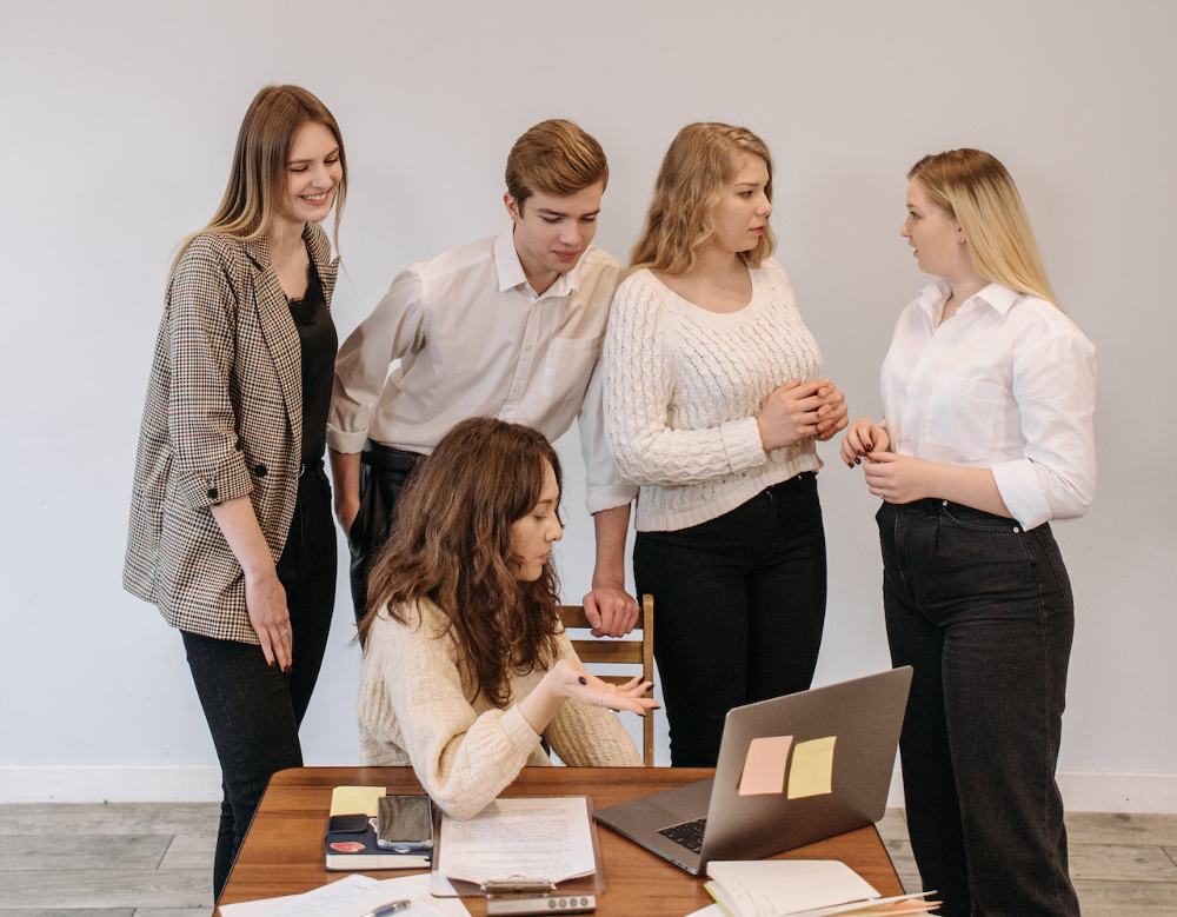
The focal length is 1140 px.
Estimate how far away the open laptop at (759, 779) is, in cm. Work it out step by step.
Edge pixels: (594, 815), (902, 727)
Actual size ~ 38.5 cm
Size in pixels = sqrt((902 - 594)**2 + (815 - 727)**2) = 320 px
Distance = focal length * actual size / size in pixels = 1140 * 38.5 / 320 = 137.2 cm
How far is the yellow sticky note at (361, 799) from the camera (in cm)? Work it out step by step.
Edge pixels: (332, 793), (385, 794)
Actual size ~ 7.0 cm
Size in pixels = sqrt((385 - 332)**2 + (794 - 793)**2) = 53 px
Distance = focal length * actual size / size in pixels = 1140 * 7.0 / 53 = 150.6 cm
